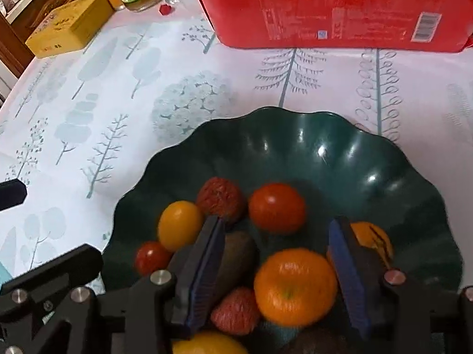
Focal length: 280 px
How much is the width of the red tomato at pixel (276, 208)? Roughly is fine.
around 4 centimeters
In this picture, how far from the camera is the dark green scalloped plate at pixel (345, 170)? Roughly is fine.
around 19 centimeters
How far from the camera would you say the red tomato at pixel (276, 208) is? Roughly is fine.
around 17 centimeters
